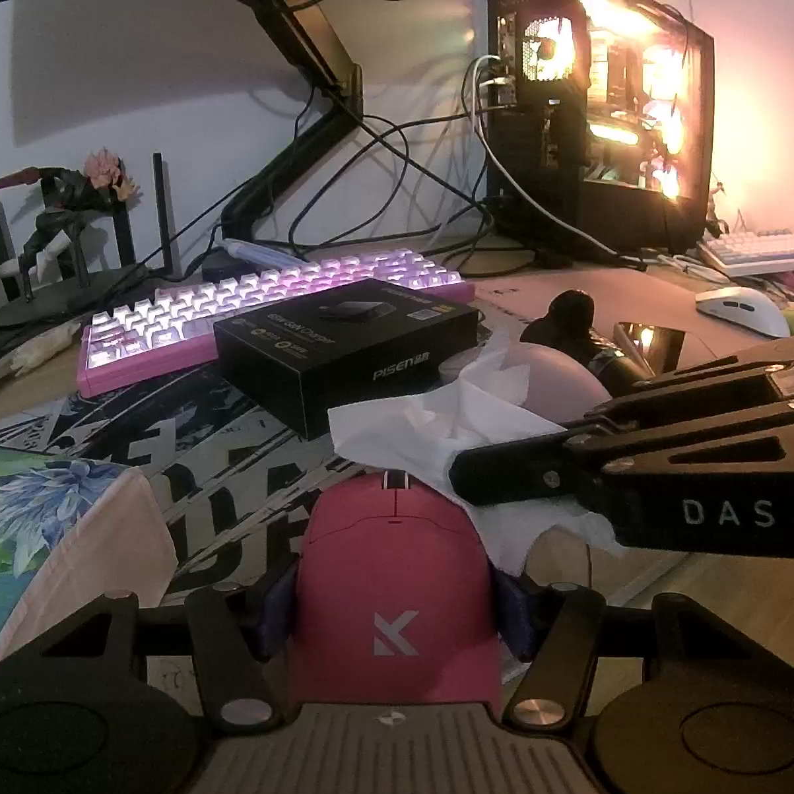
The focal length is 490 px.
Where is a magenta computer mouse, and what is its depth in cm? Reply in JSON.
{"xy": [395, 621], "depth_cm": 11.5}
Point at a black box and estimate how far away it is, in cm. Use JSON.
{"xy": [303, 356], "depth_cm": 23.5}
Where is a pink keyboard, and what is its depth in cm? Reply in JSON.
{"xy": [142, 340], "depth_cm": 30.4}
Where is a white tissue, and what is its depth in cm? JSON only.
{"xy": [416, 436], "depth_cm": 17.4}
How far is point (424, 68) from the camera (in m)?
0.550
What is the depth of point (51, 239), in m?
0.409
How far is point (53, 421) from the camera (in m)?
0.265
